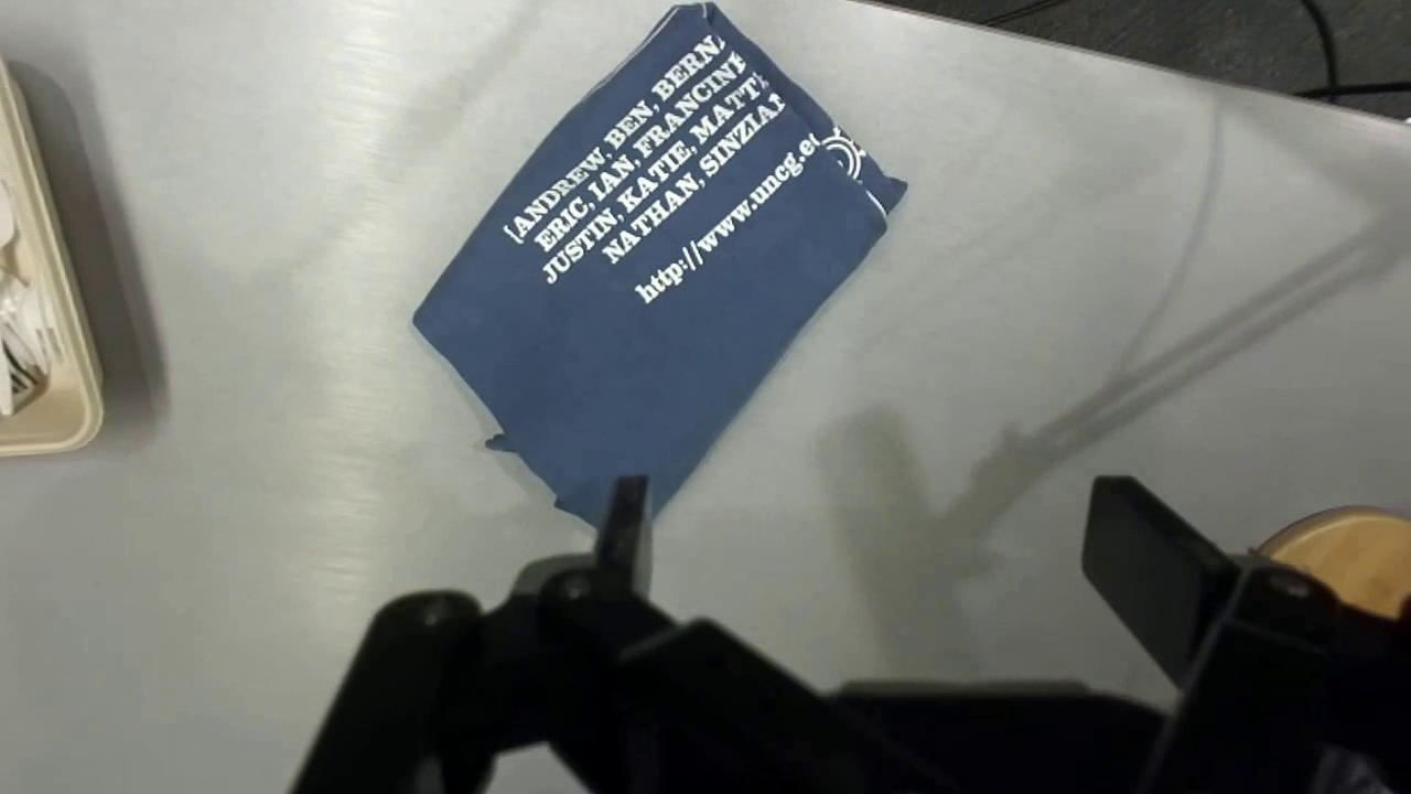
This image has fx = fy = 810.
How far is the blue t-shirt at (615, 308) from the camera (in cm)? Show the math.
Physical size ≈ 27.3 cm
Edge pixels: (501, 451), (796, 85)
Size in pixels = √((796 − 501)² + (451 − 85)²) = 470 px
Distance = focal length × physical size ÷ size in pixels = 810 × 27.3 ÷ 470 = 47.0 cm
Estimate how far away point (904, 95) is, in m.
0.462
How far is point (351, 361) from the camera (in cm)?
49.0
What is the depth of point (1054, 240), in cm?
49.5
